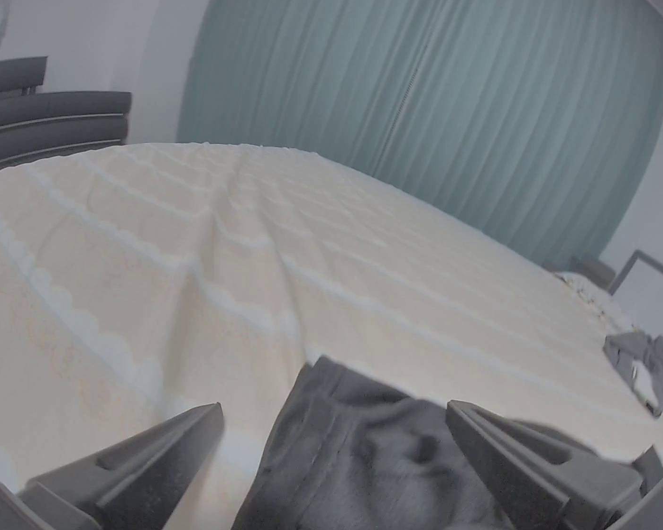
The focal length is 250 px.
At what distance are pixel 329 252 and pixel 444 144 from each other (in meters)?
1.417

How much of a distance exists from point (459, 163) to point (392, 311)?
146.6cm

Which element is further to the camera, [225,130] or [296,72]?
[225,130]

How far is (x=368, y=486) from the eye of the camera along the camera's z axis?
0.255ft

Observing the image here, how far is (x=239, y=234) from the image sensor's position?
227mm

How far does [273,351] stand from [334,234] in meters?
0.209

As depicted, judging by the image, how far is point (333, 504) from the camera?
0.224ft

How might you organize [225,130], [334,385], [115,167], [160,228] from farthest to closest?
[225,130] → [115,167] → [160,228] → [334,385]

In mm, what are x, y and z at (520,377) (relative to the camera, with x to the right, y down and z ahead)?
(190, 108, 193)

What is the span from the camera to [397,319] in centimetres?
20.4

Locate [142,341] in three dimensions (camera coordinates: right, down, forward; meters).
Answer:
(-0.095, 0.037, 0.101)

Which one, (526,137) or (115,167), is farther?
(526,137)

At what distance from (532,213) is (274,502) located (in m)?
1.843

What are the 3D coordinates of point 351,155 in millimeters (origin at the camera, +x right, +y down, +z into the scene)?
(122, -687, 1487)

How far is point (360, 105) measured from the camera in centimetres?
135.4

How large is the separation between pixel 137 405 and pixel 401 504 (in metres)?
0.118

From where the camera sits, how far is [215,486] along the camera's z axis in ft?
0.216

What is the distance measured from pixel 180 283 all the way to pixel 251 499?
0.128 meters

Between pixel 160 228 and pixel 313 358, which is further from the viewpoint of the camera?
pixel 160 228

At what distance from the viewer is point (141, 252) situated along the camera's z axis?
0.517 ft

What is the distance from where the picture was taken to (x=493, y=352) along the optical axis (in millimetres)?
214

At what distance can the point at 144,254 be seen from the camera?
157 millimetres

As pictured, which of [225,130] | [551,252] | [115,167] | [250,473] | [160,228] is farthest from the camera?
[225,130]
